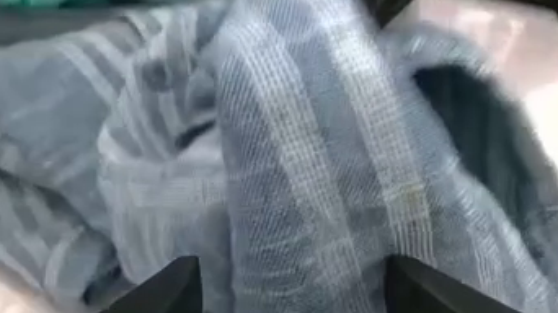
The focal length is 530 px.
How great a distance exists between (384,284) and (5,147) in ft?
0.782

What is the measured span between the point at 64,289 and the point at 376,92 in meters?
0.213

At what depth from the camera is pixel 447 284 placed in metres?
0.090

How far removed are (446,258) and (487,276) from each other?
0.013 m

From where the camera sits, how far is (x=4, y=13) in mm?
349

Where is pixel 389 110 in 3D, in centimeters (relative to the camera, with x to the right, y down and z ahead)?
(2.3, -1.0, 11.5)

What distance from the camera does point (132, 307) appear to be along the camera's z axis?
7.7 centimetres

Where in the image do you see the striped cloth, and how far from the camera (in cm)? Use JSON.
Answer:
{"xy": [322, 219], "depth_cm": 11.1}

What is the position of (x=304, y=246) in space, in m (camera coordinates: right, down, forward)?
(0.005, 0.019, 0.110)

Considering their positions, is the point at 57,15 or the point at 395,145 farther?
the point at 57,15

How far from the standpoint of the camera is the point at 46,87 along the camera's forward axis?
0.280 metres

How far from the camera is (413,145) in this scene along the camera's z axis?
0.378 ft

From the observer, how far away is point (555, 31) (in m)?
0.583

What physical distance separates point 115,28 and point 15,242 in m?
0.136

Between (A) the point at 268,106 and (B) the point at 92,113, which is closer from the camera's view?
(A) the point at 268,106

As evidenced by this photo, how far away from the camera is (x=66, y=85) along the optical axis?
28.1 centimetres

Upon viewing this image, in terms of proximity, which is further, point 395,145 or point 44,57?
point 44,57

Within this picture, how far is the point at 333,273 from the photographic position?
4.36 inches
